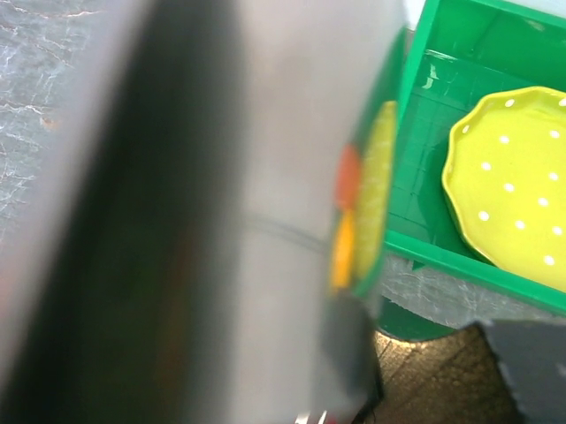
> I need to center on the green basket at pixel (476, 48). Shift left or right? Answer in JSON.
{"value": "right"}
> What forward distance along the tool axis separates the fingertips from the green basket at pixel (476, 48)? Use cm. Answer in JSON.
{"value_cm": 26}
